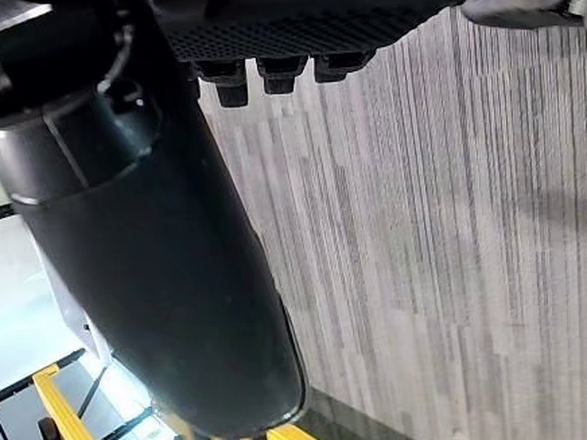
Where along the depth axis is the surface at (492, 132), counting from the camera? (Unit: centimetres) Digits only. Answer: 64.1
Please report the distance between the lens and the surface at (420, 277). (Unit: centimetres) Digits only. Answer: 81.9
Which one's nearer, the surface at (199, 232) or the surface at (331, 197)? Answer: surface at (199, 232)
